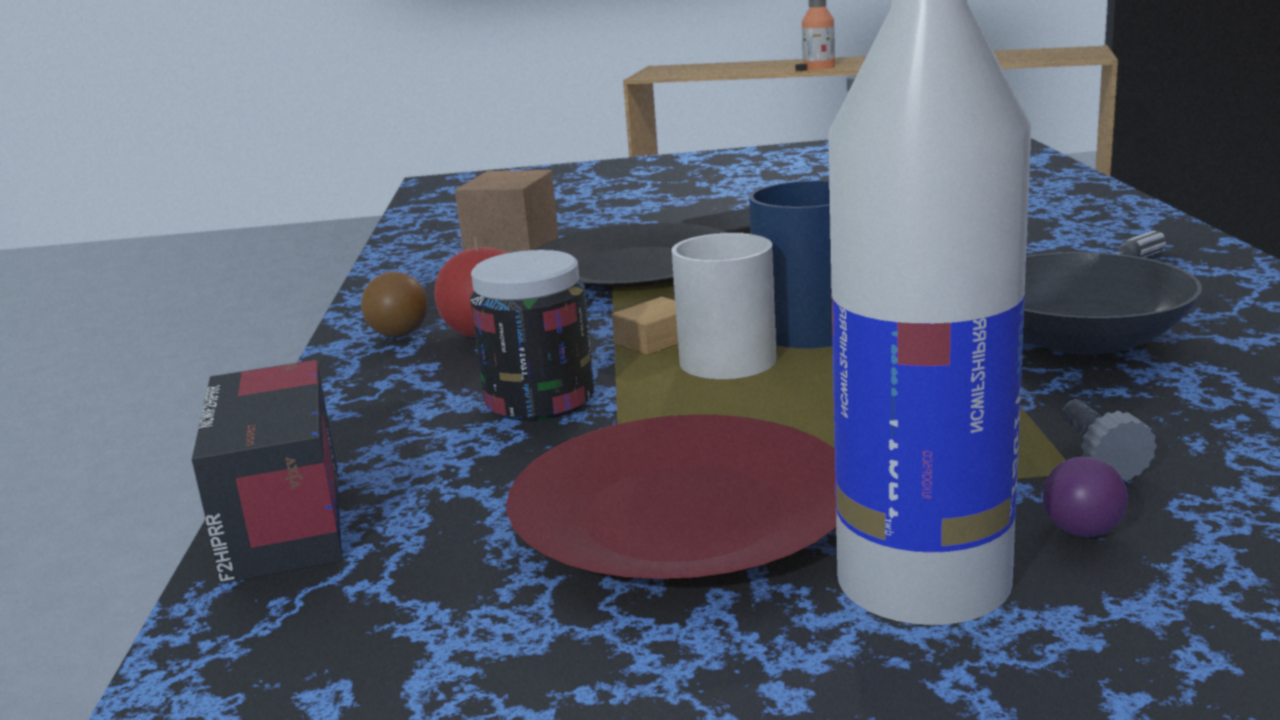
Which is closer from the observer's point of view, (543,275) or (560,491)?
(560,491)

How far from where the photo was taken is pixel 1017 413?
560mm

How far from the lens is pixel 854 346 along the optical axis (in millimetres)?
547

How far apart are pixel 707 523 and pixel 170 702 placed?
29.2cm

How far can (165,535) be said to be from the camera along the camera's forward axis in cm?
268.3

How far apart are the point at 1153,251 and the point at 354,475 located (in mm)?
738

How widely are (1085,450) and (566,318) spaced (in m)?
0.345

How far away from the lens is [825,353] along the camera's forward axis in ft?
3.014

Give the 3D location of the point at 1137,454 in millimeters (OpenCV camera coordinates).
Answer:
(288, 55, 689)

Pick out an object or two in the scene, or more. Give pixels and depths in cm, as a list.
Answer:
- plate (677,496): 70.9 cm
- block (646,326): 93.5 cm

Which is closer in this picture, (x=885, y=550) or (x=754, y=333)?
(x=885, y=550)

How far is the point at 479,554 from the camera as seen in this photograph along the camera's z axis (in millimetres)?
673

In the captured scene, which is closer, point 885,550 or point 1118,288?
point 885,550

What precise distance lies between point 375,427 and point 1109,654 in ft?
1.695

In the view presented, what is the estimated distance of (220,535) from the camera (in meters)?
0.654

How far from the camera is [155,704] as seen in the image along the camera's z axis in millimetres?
564

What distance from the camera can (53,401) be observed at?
3533mm

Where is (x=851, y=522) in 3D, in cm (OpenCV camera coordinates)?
(10.4, 8.0, 58.4)
